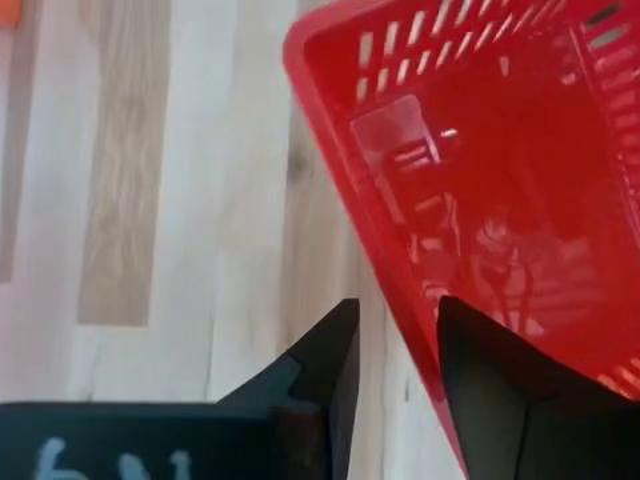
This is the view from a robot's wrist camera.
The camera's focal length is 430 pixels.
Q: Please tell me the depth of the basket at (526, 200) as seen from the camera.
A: The camera is 17.5 centimetres from the basket at (526, 200).
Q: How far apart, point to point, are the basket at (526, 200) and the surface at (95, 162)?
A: The distance is about 28.4 centimetres.
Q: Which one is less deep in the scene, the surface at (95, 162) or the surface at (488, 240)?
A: The surface at (488, 240), I think.
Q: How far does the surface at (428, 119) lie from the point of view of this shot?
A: 17.4 centimetres or so.
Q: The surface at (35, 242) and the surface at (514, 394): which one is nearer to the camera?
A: Closer: the surface at (514, 394)
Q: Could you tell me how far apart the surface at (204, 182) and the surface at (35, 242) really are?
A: I'd say 12.0 centimetres.
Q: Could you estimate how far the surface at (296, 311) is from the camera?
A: 30.7 centimetres, roughly.
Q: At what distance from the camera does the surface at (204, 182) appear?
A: It's about 31.5 centimetres away.
